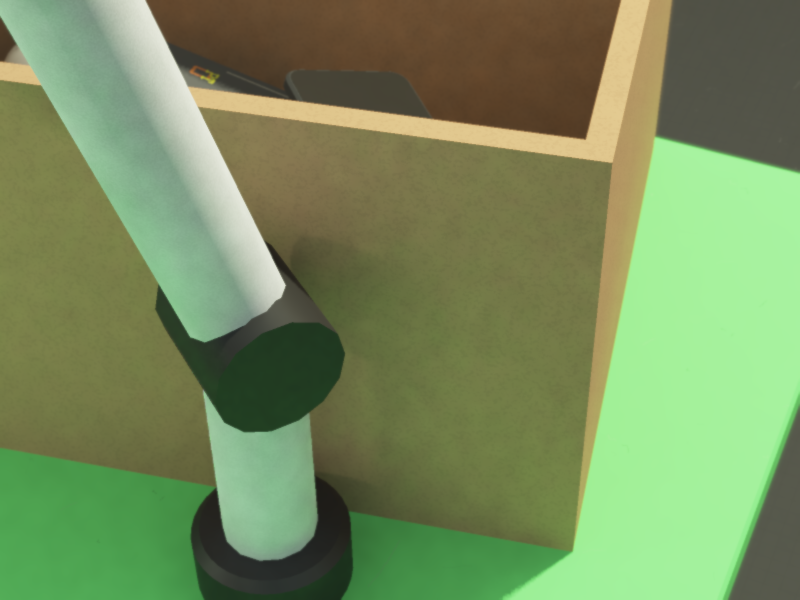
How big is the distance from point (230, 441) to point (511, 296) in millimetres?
122

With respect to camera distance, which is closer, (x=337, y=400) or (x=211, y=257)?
(x=211, y=257)

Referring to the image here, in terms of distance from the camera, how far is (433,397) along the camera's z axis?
646 millimetres

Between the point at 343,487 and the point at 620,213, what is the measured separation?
17.6cm

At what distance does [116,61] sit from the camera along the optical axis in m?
0.46

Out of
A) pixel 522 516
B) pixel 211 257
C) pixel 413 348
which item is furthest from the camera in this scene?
pixel 522 516

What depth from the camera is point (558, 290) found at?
0.59m

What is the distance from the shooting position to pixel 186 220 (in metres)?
0.51

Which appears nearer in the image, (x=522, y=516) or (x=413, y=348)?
(x=413, y=348)

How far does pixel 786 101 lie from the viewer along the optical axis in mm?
2524

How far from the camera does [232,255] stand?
1.739 feet

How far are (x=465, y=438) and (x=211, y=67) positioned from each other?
0.32 m

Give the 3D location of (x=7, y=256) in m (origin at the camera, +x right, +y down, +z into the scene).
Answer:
(-0.164, -0.018, 0.650)

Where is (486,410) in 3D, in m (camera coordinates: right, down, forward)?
(0.036, 0.046, 0.643)

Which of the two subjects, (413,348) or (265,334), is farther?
(413,348)

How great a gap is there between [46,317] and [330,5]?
0.962ft

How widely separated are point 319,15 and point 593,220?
0.37 m

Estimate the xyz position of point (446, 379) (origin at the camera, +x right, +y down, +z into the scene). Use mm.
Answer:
(19, 33, 637)

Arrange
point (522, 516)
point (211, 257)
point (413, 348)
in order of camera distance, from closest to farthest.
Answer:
point (211, 257) → point (413, 348) → point (522, 516)

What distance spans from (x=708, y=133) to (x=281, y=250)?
6.388ft

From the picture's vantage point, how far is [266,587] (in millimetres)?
641

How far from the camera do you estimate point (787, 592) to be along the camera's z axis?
1819mm

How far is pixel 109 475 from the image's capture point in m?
0.73
